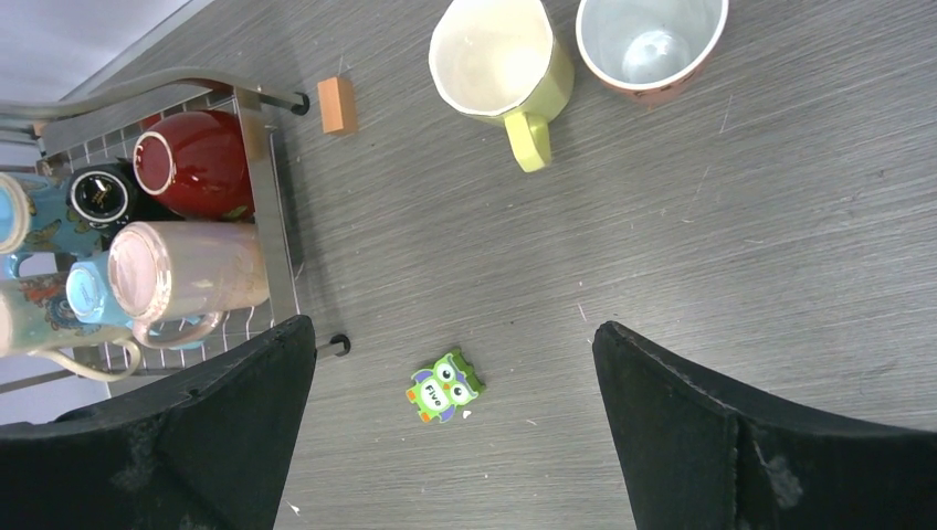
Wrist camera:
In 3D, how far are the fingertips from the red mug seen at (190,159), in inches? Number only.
15.2
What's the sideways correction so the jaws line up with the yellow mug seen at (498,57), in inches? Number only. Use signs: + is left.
-1.2
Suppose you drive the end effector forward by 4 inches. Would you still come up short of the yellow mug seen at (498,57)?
Yes.
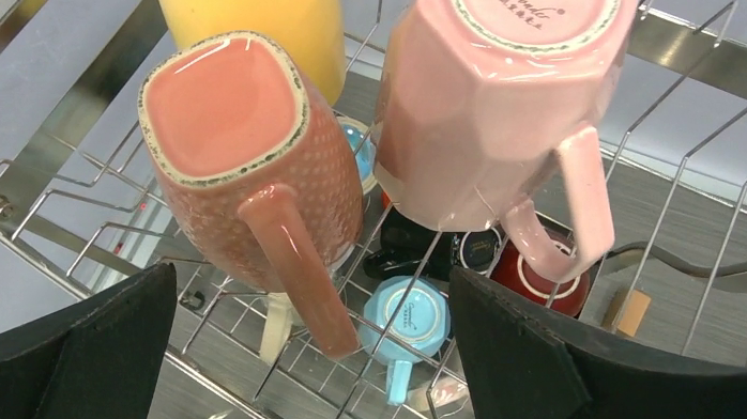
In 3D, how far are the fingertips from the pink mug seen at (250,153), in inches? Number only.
1.7
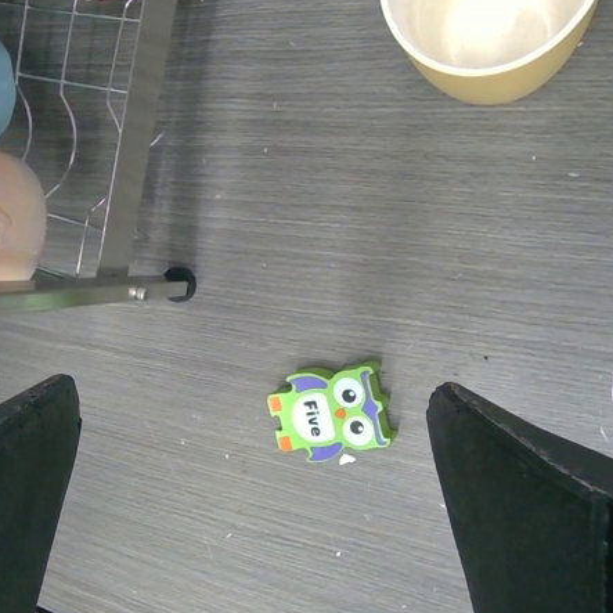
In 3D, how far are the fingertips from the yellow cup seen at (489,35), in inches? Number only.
10.3
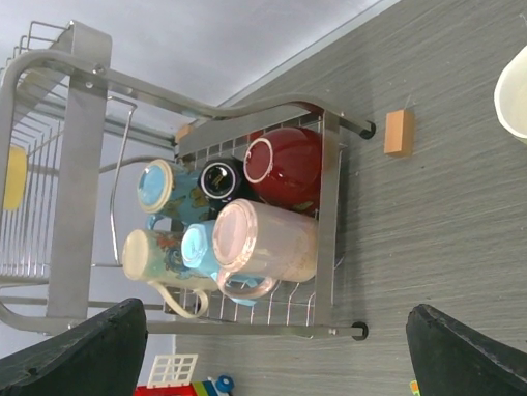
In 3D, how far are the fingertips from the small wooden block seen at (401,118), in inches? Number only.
17.4
